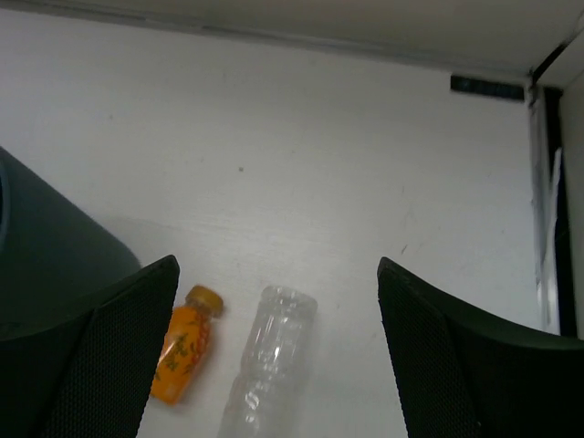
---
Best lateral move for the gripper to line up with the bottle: left.
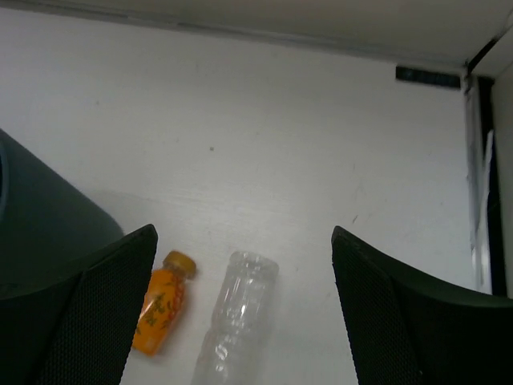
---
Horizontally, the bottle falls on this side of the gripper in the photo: left
